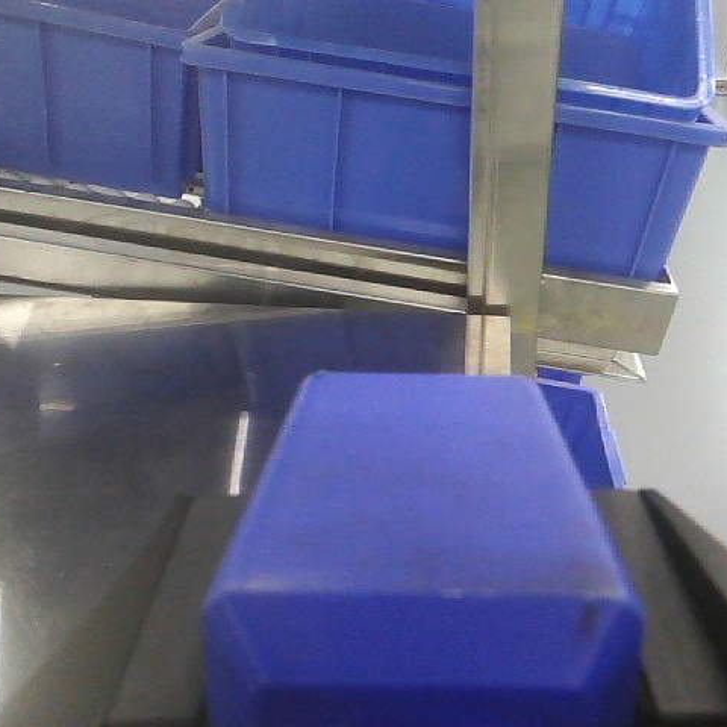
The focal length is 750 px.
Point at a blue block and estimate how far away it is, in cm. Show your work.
Position in the image: (421, 574)
Opposite edges: (229, 550), (612, 550)
Span in the image = 612 - 229 = 383 px
Real span ≈ 3.8 cm
Distance = focal length · real span / span in the image = 750 · 3.8 / 383 = 7.4 cm
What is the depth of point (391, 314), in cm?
67.3
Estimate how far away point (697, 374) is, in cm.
202.4
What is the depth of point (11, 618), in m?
0.38
